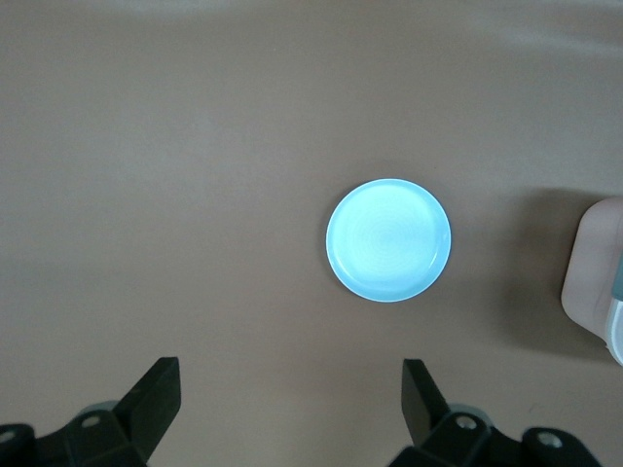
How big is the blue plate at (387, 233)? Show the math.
True size: about 18.4 cm
Edge pixels: (326, 240), (450, 240)
Apparent size = 450 - 326 = 124 px
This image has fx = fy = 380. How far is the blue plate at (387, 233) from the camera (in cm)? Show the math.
Distance = focal length * true size / apparent size = 380 * 18.4 / 124 = 56.4 cm
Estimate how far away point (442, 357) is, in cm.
60.0
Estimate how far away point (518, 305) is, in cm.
58.7
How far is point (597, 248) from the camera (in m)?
0.502
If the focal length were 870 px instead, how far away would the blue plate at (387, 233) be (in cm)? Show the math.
Distance = focal length * true size / apparent size = 870 * 18.4 / 124 = 129.1 cm
